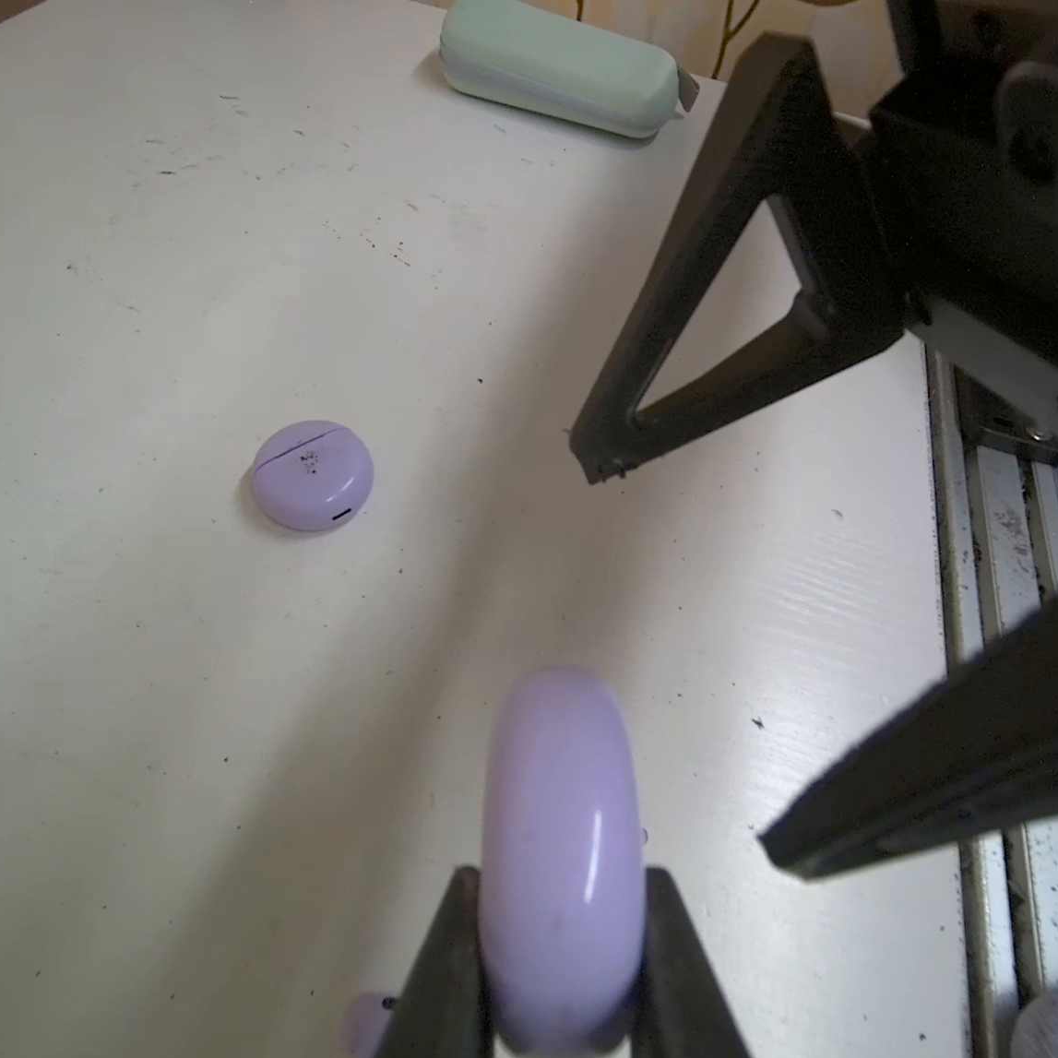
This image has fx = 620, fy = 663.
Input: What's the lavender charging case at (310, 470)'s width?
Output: About 5.0 centimeters.
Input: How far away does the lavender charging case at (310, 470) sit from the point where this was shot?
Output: About 26.0 centimeters.
